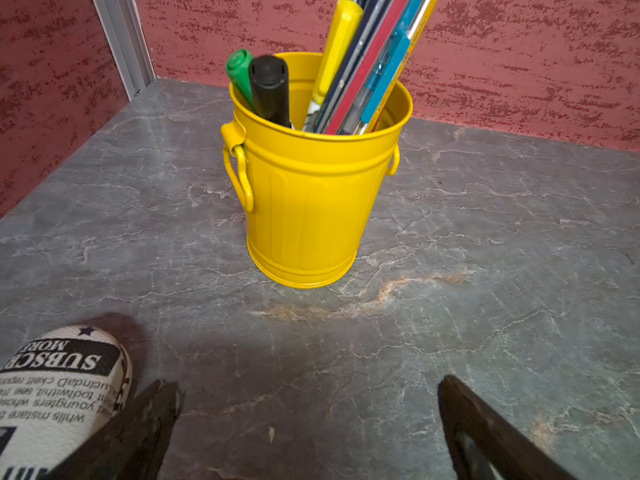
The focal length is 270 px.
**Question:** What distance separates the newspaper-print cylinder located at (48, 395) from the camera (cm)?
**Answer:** 11

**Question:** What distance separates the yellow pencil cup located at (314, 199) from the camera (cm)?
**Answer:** 14

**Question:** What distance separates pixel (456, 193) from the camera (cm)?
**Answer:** 29

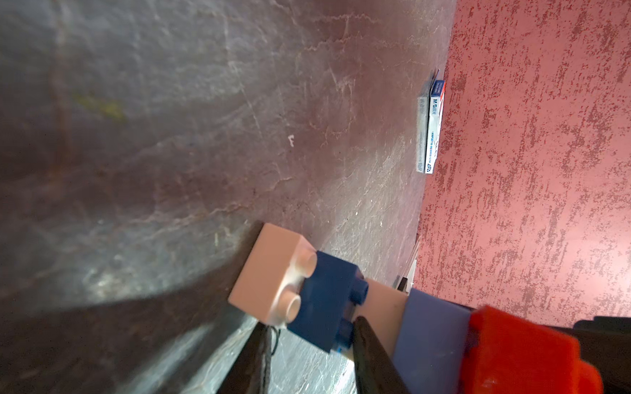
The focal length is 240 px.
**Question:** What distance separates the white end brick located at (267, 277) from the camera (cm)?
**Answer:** 9

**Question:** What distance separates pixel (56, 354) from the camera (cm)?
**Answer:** 5

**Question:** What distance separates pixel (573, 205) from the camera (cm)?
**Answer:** 55

